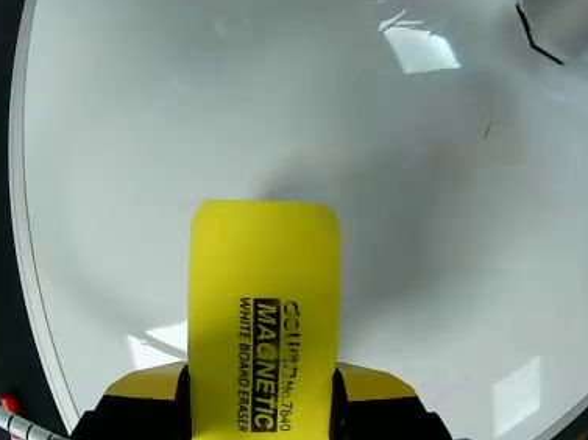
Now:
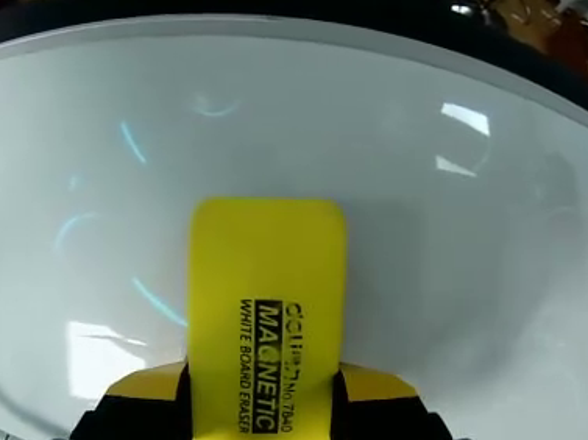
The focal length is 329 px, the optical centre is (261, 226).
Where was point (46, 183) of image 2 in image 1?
out of view
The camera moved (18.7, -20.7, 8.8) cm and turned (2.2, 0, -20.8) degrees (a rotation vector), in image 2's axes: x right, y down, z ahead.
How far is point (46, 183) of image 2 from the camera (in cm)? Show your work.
Same point in image 1: out of view, so can't triangulate
Estimated depth ~ 13.2 cm
